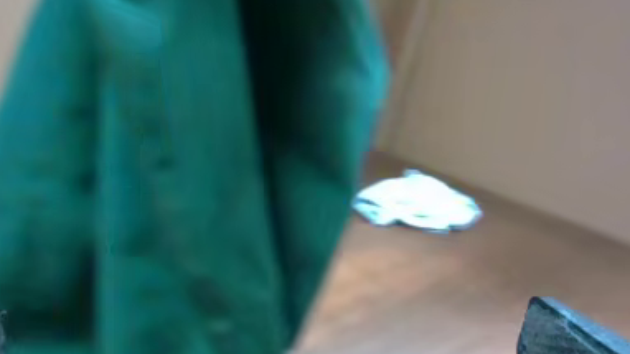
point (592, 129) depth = 900 mm
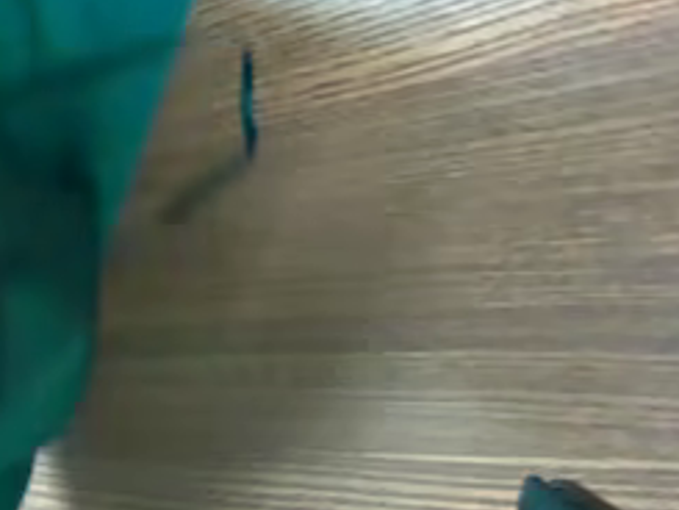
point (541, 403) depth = 280 mm
